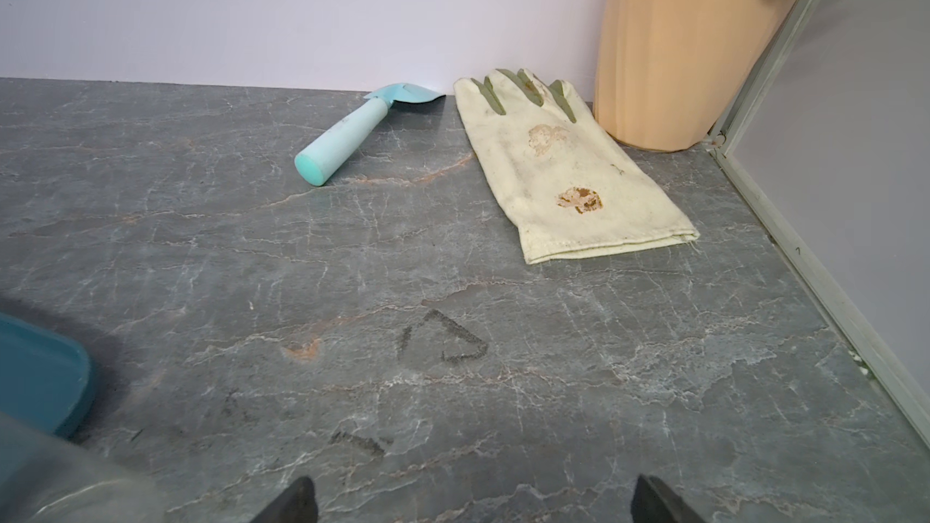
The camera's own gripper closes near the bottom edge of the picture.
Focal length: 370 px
To center on the blue tray seen at (48,369), the arm must translate left.
The remaining forward travel before the fingers are even with the blue tray seen at (48,369) is 3 inches.
